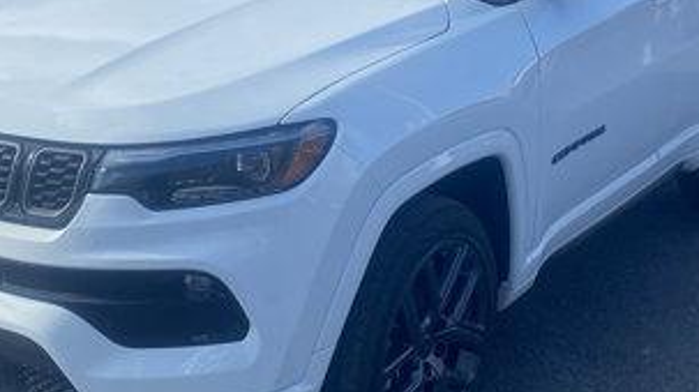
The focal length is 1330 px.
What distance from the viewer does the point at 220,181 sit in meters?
2.94

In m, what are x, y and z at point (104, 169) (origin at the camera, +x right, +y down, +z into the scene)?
(-0.53, -0.06, 2.88)

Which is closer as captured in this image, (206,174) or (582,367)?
(206,174)

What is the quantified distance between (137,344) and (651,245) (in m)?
3.48

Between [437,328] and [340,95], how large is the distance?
860 mm

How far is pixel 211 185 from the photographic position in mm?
2940

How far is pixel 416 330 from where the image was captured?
358 centimetres

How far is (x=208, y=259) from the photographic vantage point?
2892 mm

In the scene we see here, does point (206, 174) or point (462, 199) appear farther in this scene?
point (462, 199)

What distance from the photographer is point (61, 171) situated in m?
2.91

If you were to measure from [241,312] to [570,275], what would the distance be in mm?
2772

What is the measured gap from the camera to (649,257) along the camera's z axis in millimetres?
5783

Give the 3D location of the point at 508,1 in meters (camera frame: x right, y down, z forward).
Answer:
(0.46, -0.57, 3.89)

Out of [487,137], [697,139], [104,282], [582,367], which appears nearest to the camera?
[104,282]

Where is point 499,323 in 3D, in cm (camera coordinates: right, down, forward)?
(55, 47, 494)

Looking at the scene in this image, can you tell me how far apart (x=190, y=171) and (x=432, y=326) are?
1.03 m

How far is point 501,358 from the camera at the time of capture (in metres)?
4.65

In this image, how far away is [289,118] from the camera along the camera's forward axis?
301 centimetres

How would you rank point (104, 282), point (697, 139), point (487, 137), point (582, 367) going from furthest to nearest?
point (697, 139) > point (582, 367) > point (487, 137) > point (104, 282)

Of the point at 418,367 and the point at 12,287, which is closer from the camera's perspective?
the point at 12,287

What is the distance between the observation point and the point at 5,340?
117 inches

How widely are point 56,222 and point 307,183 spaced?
57 cm

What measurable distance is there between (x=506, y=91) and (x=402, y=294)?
0.70 meters
